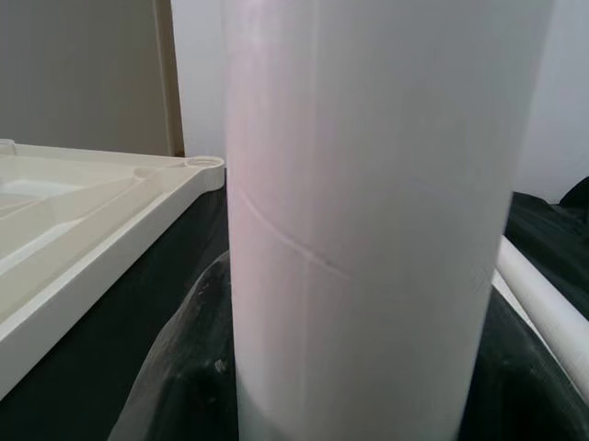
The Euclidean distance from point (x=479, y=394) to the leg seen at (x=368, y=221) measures 0.035 m.
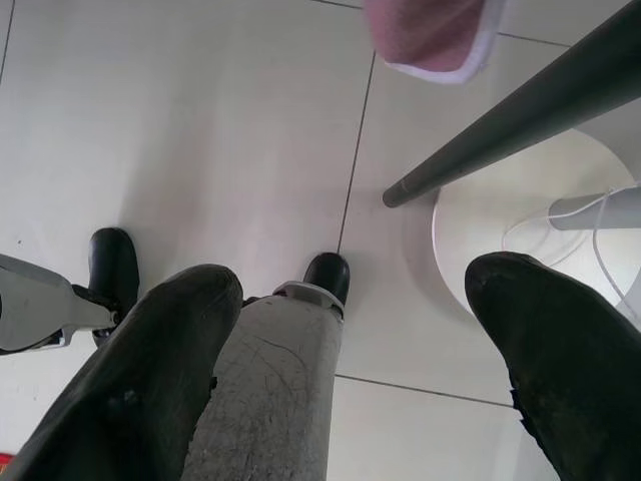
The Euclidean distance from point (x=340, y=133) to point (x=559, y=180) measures 0.322 m.
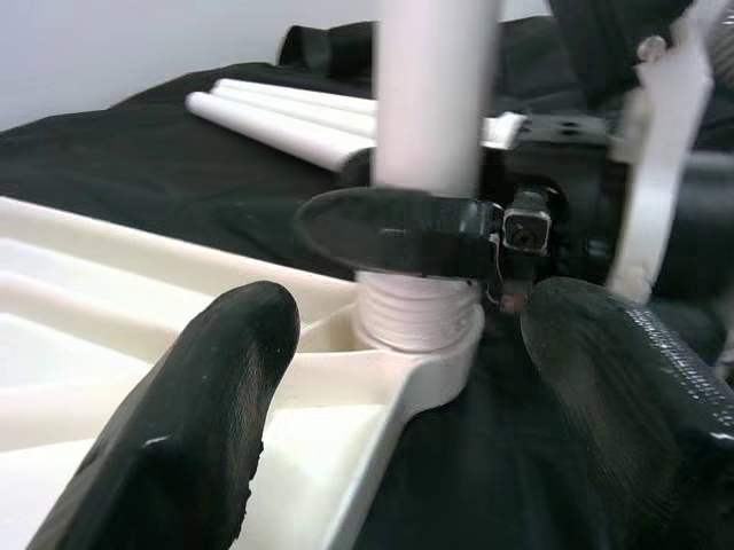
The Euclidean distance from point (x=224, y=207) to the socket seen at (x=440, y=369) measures 0.218 m.
